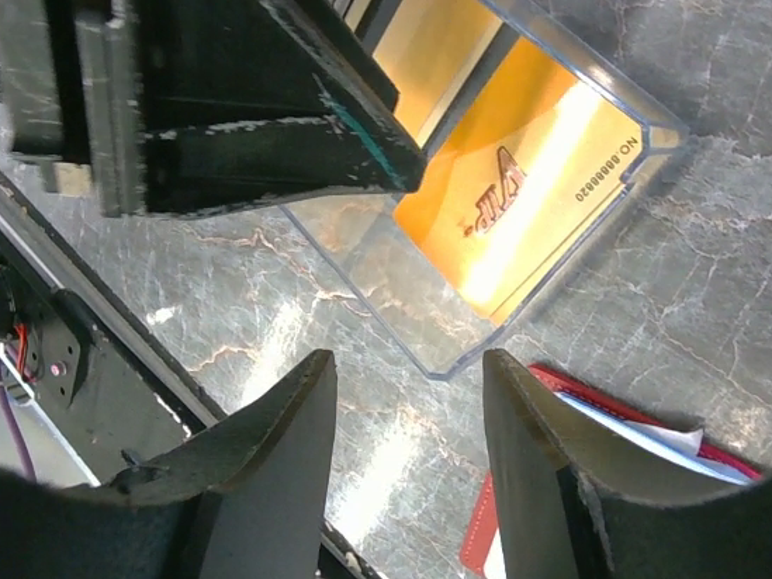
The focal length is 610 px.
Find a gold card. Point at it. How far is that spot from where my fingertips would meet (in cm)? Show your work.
Where the fingertips would meet: at (409, 361), depth: about 14.9 cm
Gold card: at (539, 152), depth: about 19.8 cm
Forward = object depth - fingertip depth = 19.8 - 14.9 = 4.9 cm
Right of the fingertips: about 4.2 cm
Down from the fingertips: about -6.3 cm
Straight-line distance = sqrt(forward^2 + right^2 + down^2) = sqrt(4.9^2 + 4.2^2 + (-6.3)^2) = 9.0 cm
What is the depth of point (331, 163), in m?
0.17
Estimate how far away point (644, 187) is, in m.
0.20
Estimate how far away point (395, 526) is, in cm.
29.3
